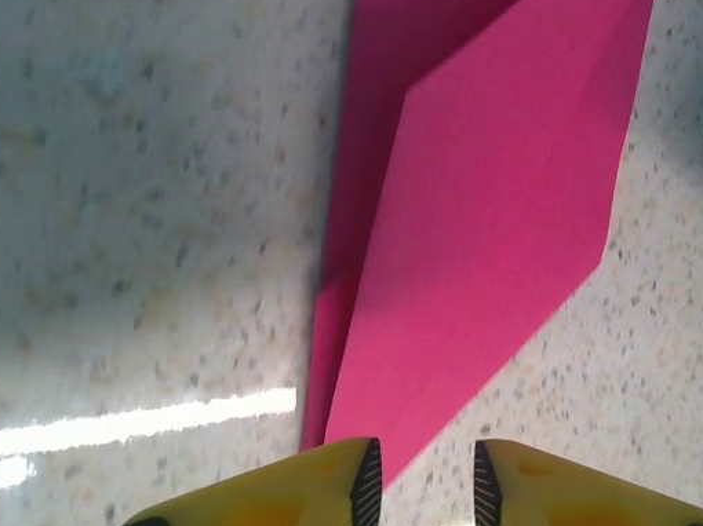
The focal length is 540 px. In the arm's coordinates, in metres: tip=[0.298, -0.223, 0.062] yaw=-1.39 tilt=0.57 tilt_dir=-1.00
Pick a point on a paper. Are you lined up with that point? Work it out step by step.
Paper: at (498, 46)
Where the gripper would land: (325, 354)
Offset right in the image: about 0.049 m
Offset up in the image: about 0.075 m
Image right, in the arm's axes = (cos(yaw), sin(yaw)) = (cos(-1.39), sin(-1.39)) = (0.180, -0.984)
Image up, in the arm's axes = (-sin(yaw), cos(yaw)) = (0.984, 0.180)
Move = offset right * image right + offset up * image up = 0.049 * (0.180, -0.984) + 0.075 * (0.984, 0.180) = (0.083, -0.035) m
New position = tip + move = (0.298, -0.223) + (0.083, -0.035) = (0.381, -0.258) m
Length of the move = sqrt(0.083^2 + (-0.035)^2) = 0.090 m
Lined up (within 0.02 m)? 0.090 >= 0.02, so no
